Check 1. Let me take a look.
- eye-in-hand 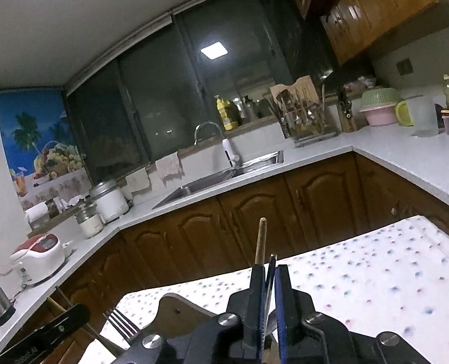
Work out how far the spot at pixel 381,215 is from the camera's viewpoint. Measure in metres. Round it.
0.9 m

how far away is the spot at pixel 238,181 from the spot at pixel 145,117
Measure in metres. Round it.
1.2 m

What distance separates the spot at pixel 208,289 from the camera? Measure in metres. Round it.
0.5 m

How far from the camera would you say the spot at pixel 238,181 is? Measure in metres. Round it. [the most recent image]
1.2 m

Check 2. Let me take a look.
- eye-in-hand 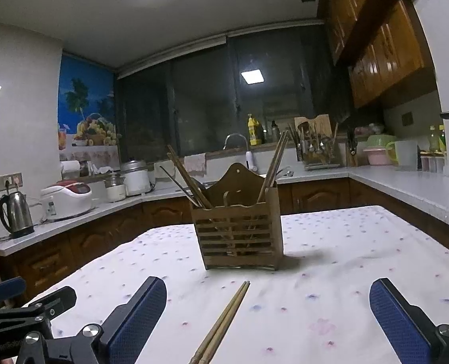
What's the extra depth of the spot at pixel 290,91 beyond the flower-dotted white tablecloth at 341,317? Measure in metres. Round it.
1.8 m

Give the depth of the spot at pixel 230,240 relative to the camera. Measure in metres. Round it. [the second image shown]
0.4 m

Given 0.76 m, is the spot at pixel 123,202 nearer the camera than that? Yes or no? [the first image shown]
No

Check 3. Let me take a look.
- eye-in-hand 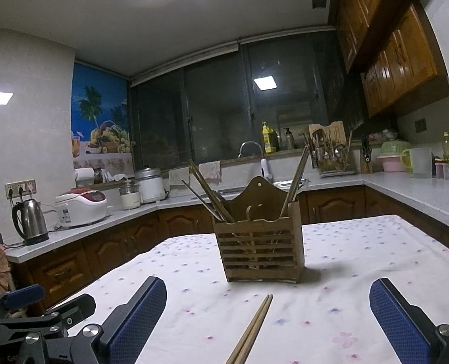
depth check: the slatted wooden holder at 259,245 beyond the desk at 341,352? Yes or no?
Yes

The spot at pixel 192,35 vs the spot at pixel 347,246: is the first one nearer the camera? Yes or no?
No

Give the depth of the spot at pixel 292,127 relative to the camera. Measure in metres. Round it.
2.1 m

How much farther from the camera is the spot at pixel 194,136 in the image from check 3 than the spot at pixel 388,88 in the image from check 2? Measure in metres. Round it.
1.4 m

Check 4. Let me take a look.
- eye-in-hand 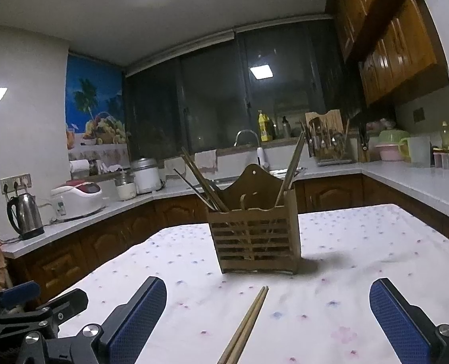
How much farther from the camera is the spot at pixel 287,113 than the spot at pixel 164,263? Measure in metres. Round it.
1.5 m

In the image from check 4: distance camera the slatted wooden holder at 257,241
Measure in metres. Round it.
0.4 m

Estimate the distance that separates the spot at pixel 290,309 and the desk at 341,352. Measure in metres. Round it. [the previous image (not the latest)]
0.1 m

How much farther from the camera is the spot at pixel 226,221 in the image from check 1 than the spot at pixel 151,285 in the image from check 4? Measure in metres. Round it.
1.2 m

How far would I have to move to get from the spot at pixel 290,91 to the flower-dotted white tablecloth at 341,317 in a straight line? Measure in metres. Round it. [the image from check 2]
2.1 m

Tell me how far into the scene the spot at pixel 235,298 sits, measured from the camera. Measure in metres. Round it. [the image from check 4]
0.3 m

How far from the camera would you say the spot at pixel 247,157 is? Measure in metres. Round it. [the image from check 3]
2.0 m

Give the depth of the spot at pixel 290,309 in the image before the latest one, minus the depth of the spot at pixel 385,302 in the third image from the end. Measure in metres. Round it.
0.2 m

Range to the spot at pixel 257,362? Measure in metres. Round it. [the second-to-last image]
0.2 m

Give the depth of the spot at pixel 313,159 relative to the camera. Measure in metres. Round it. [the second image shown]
1.7 m

